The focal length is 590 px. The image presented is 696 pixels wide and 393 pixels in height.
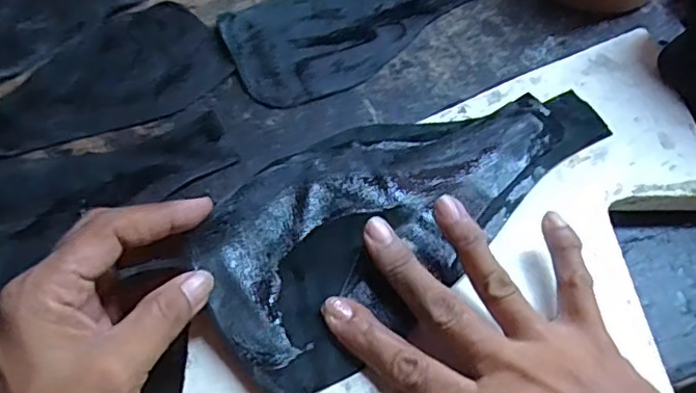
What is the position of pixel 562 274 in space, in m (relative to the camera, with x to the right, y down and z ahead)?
(0.101, 0.037, 0.280)

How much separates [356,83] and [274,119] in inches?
2.54

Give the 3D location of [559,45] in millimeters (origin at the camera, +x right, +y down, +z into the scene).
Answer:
(157, -112, 437)

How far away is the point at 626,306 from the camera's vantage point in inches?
11.77

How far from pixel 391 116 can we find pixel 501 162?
0.089 meters

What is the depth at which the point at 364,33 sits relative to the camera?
43.0cm

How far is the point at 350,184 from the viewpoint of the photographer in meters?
0.314

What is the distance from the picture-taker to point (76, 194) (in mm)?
339

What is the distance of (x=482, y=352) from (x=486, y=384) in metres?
0.012

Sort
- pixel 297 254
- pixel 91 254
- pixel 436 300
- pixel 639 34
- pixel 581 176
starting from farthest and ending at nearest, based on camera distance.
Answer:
pixel 639 34 → pixel 581 176 → pixel 297 254 → pixel 436 300 → pixel 91 254

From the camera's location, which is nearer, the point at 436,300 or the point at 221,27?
the point at 436,300

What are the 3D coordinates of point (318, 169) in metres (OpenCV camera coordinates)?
(-0.016, -0.014, 0.316)

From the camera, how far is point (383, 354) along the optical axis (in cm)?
26.2

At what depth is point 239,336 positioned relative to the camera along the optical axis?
0.870ft

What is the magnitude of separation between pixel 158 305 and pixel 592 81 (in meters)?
0.300

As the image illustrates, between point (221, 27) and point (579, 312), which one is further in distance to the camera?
point (221, 27)

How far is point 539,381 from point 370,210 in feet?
0.373

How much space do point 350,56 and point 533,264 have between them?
19.5cm

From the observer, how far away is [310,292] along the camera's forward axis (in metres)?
0.282

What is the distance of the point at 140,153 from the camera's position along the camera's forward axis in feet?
1.169

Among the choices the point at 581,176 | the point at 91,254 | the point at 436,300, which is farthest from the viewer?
the point at 581,176

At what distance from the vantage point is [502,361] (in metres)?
0.249
